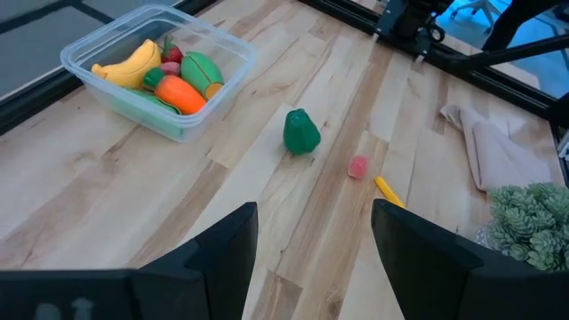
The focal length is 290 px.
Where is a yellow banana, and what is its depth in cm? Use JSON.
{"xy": [125, 74], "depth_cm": 35.2}
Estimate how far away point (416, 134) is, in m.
0.48
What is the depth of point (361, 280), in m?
0.32
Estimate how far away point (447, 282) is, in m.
0.06
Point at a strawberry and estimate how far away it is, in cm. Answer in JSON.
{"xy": [172, 54], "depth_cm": 40.4}
